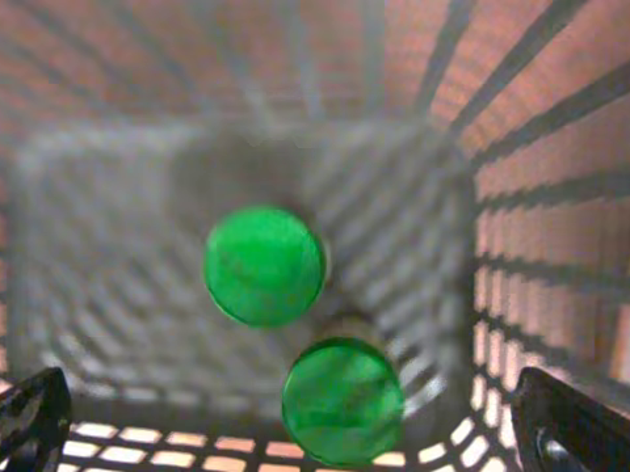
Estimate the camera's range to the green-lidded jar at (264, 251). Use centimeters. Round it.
around 23 cm
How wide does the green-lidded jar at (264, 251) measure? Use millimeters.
around 67 mm
